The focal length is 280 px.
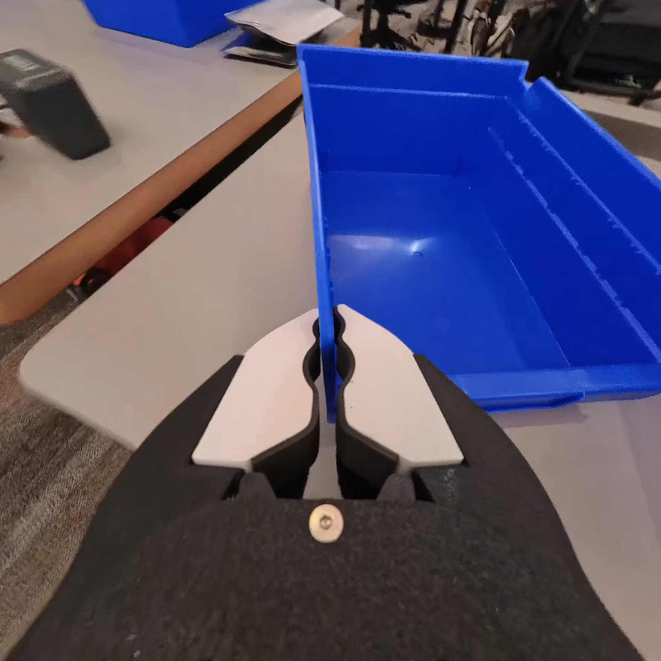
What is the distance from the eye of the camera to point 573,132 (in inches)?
8.44

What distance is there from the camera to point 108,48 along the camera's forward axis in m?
0.41

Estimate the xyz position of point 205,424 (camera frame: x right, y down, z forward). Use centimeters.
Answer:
(-3.2, 2.4, 7.1)

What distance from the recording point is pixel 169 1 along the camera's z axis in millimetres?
382

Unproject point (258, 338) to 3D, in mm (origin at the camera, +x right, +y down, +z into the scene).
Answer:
(-55, 6, 212)

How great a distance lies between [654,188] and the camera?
0.17 m

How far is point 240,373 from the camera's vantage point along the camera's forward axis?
8.7cm

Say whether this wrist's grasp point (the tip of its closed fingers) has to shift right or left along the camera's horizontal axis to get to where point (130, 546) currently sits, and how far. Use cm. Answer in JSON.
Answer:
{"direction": "left", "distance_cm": 3.4}

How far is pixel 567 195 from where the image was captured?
21.6cm

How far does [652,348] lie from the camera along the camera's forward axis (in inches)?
6.39

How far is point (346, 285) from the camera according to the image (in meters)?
0.24

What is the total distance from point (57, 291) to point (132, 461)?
0.809 ft

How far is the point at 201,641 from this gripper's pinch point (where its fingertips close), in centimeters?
11.9

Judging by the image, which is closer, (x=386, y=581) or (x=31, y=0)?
(x=386, y=581)

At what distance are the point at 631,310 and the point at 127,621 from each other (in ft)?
0.86

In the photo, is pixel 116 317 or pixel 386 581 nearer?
pixel 386 581

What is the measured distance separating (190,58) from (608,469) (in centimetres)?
66.2

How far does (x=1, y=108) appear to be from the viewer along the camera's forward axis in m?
0.30

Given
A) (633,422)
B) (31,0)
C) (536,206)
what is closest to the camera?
(633,422)

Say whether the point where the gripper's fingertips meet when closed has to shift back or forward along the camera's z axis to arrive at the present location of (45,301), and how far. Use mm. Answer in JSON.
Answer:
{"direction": "forward", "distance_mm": 77}

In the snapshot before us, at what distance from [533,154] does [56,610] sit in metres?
0.36

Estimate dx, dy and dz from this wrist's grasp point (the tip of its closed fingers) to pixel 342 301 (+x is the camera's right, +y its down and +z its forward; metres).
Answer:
(0.011, -0.015, 0.089)

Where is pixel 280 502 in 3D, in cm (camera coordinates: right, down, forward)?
(-0.9, 3.2, 5.2)

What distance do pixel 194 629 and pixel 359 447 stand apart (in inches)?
1.62

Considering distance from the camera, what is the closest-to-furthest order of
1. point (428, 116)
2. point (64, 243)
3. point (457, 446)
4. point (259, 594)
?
point (259, 594)
point (457, 446)
point (64, 243)
point (428, 116)

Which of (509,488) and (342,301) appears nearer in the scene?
(509,488)

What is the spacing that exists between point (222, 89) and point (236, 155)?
0.277 ft
